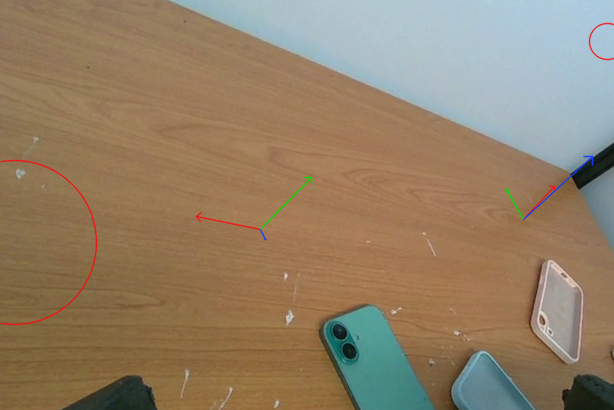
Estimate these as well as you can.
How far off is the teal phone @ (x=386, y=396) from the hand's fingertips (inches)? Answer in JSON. {"estimate_in": 11.2}
